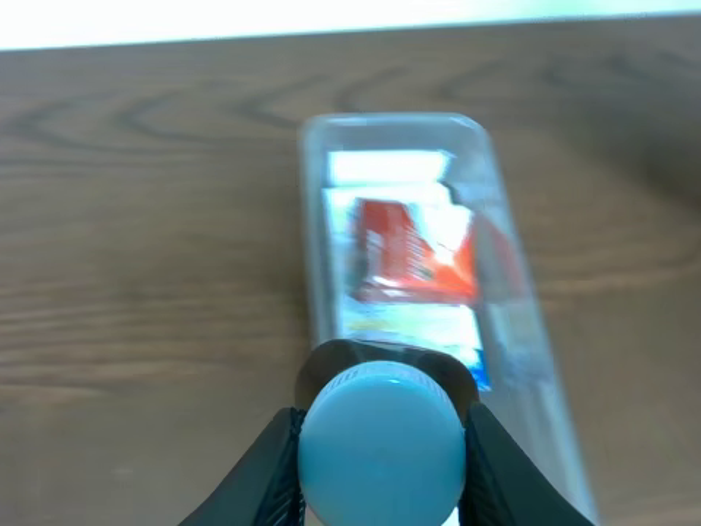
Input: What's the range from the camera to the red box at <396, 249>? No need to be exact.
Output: 33 cm
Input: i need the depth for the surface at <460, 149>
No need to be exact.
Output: 36 cm
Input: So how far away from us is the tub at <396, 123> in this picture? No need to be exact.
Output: 35 cm
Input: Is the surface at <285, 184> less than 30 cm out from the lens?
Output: no
